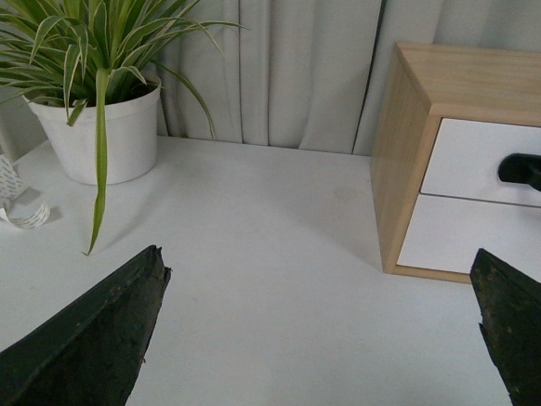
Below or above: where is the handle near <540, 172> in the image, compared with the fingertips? The handle near <540, 172> appears above the fingertips in the image.
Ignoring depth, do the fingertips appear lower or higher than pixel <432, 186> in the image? In the image, the fingertips appear lower than pixel <432, 186>.
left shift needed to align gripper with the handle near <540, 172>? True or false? false
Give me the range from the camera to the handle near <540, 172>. It's roughly 32.7cm from the lens.
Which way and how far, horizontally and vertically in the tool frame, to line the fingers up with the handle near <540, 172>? Move 22.2cm to the right and 8.2cm down.
